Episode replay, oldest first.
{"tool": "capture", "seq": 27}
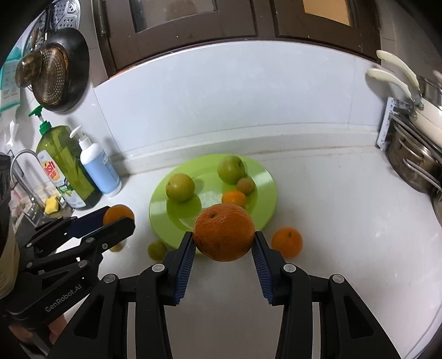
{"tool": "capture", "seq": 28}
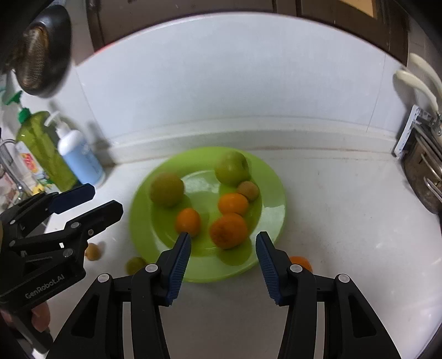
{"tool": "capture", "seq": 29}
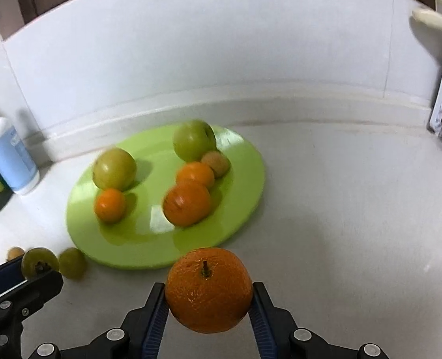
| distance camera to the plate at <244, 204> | 212 millimetres. |
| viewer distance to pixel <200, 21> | 270 millimetres. |
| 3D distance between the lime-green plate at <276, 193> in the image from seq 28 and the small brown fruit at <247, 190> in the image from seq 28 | 40 millimetres. |
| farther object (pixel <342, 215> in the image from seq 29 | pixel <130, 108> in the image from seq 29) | Pixel <130, 108> in the image from seq 29. |
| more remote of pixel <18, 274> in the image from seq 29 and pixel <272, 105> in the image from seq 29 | Pixel <272, 105> in the image from seq 29. |
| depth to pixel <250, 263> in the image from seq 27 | 210 millimetres. |
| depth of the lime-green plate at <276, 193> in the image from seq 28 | 222 millimetres. |
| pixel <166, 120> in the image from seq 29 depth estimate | 347 millimetres. |
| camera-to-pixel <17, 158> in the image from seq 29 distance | 277 millimetres. |
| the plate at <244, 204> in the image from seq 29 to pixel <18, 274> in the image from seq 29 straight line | 193 millimetres. |
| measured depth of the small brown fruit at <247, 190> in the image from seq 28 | 219 millimetres. |
